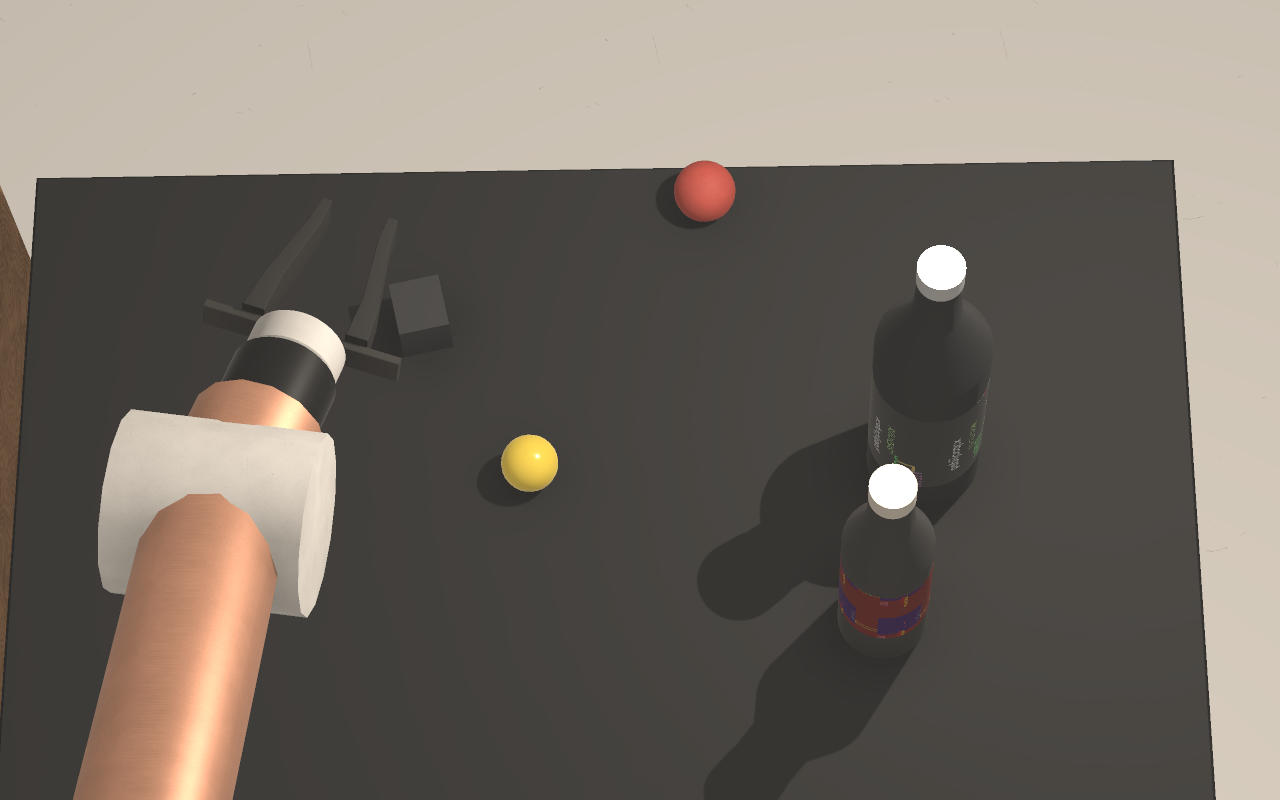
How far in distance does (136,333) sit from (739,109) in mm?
1198

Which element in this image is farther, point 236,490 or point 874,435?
point 874,435

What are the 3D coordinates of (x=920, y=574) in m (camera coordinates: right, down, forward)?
(0.178, 0.110, 2.402)

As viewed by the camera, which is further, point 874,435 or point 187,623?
point 874,435

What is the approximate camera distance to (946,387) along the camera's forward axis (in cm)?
239.1

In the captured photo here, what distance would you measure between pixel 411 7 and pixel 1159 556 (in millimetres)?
1446

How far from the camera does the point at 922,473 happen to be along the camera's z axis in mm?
2510

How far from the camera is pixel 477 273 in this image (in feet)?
8.69

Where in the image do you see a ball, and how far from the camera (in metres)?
(529, 463), 2.550 metres

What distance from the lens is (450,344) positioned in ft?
8.60

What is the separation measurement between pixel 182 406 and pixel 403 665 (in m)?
0.25

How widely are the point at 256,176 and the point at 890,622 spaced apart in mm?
573

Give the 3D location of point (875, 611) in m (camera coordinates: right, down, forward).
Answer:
(0.152, 0.136, 2.446)

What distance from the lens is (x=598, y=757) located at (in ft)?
8.22

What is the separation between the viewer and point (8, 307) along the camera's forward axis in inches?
108.15

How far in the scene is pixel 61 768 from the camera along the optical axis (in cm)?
251.3

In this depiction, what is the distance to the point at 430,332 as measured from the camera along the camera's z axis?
2.60 meters

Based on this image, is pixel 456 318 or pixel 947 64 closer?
pixel 456 318
